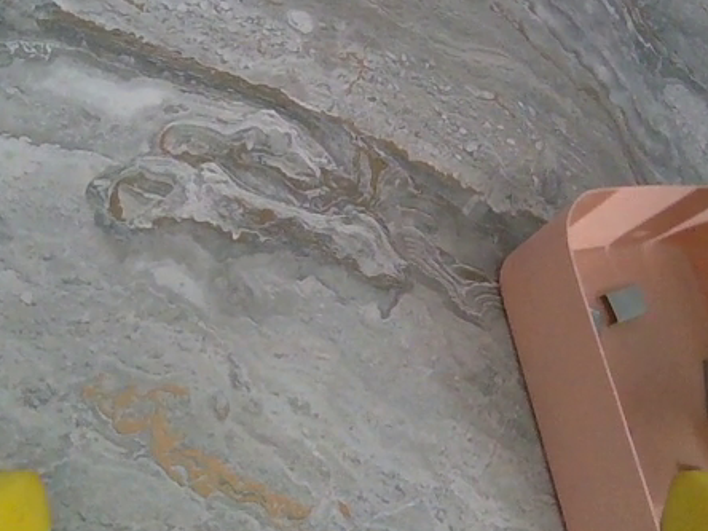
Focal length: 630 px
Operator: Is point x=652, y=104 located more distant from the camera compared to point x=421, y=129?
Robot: yes
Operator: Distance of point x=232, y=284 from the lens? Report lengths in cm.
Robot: 19.0cm
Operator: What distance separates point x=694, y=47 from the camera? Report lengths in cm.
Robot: 36.3cm
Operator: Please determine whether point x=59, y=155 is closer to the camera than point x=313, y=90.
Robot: yes
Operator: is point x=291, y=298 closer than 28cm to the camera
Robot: yes
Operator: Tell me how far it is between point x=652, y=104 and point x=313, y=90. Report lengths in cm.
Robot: 19.5cm
